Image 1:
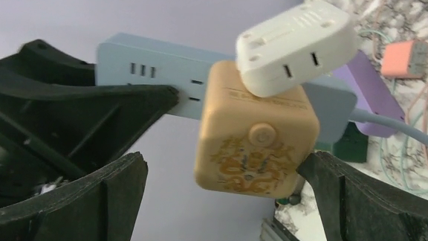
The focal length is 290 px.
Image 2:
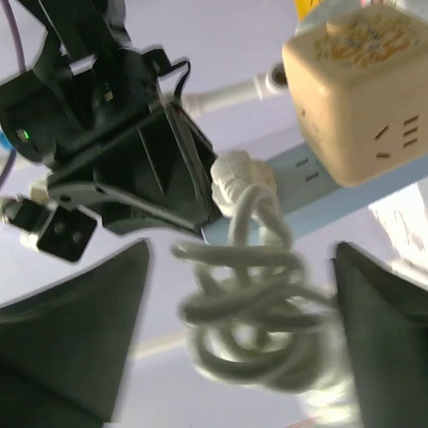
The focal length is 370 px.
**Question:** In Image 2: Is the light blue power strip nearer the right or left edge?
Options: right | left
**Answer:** right

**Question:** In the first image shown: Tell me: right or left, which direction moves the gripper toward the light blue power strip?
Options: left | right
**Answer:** left

